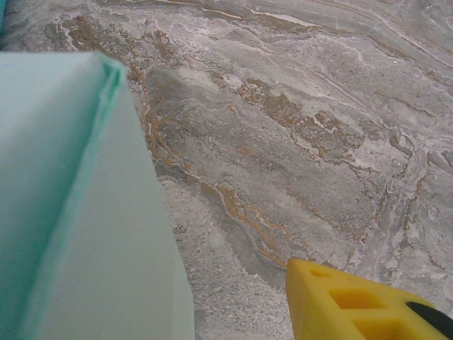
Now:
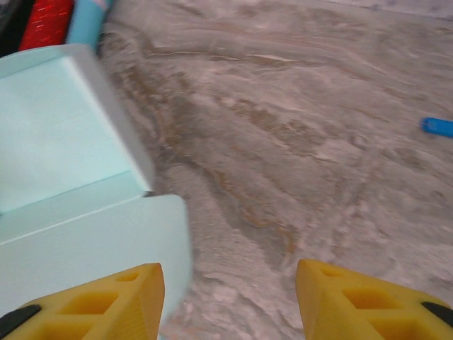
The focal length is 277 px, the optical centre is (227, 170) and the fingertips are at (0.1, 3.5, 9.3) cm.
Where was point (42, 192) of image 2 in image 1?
out of view
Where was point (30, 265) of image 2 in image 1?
out of view
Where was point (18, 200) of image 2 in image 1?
out of view
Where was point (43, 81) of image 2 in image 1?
out of view
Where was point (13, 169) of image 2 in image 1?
out of view
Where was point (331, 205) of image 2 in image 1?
[375, 231]
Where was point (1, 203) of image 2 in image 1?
out of view
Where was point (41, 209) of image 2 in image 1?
out of view
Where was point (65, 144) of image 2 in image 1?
out of view
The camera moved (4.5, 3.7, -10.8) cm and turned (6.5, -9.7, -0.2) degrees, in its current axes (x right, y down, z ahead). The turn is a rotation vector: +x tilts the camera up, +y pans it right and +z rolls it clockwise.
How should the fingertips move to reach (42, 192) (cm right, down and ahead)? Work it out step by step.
Match in image 1: out of view, so can't triangulate
Depth ≈ 23.7 cm
Right of the camera ≈ -16.0 cm
Down from the camera ≈ 1.9 cm
Offset = (right, down, depth) − fingertips = (-16.0, 1.9, 23.7) − (0.1, 3.5, 9.3) = (-16.1, -1.6, 14.4) cm
Would closing now pinch that exact spot? no
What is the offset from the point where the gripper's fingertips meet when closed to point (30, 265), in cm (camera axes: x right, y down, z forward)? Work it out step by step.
Match in image 1: out of view, so can't triangulate
Depth ≈ 19.6 cm
Right of the camera ≈ -14.1 cm
Down from the camera ≈ 6.8 cm
Offset = (right, down, depth) − fingertips = (-14.1, 6.8, 19.6) − (0.1, 3.5, 9.3) = (-14.2, 3.3, 10.3) cm
Would closing now pinch that exact spot? no
